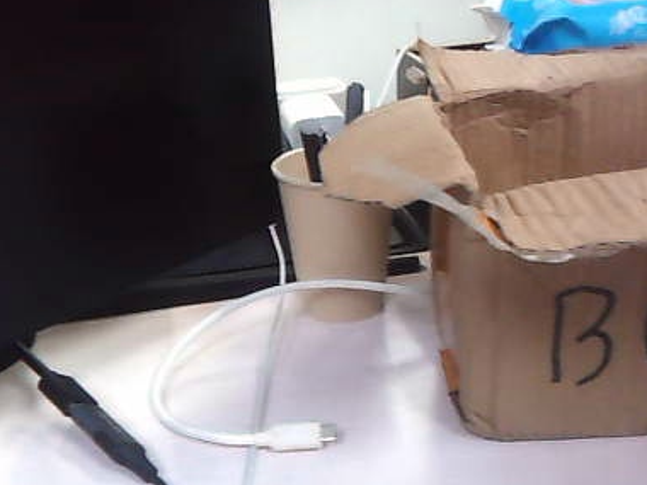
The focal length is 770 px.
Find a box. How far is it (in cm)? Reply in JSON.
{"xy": [629, 274], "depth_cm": 32.6}
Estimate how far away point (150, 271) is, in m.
0.449
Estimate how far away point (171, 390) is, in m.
0.423
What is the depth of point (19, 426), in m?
0.403
